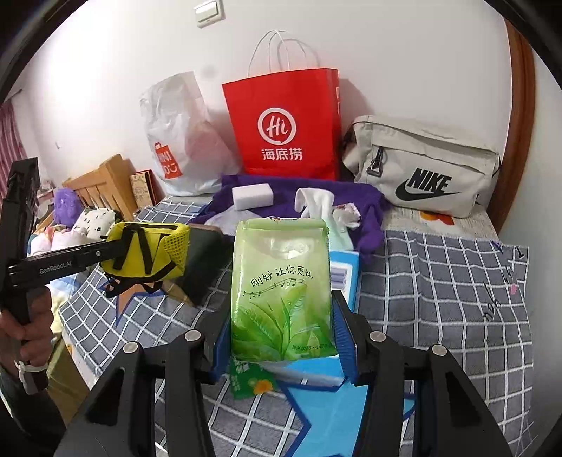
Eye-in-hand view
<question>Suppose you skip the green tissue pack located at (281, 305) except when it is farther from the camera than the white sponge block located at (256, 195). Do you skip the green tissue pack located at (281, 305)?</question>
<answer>Yes</answer>
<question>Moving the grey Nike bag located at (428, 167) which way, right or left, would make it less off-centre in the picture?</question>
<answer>Left</answer>
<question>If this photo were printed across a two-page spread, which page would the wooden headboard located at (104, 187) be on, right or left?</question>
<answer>Left</answer>
